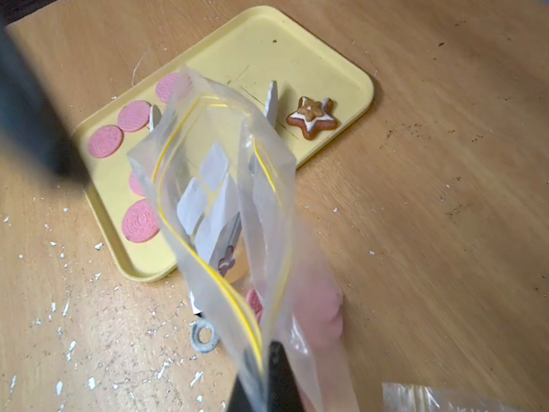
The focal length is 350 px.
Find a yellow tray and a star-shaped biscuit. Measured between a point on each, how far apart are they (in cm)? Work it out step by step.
Yellow tray: at (263, 41), depth ≈ 44.2 cm
Star-shaped biscuit: at (311, 115), depth ≈ 35.0 cm
Offset in the image plane ≈ 11.1 cm
Depth offset = 44.2 − 35.0 = 9.2 cm
Distance = √(offset in the image plane² + depth offset²) = √(11.1² + 9.2²) = 14.4 cm
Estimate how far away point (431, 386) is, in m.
0.24
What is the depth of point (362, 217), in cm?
30.5
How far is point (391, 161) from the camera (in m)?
0.33
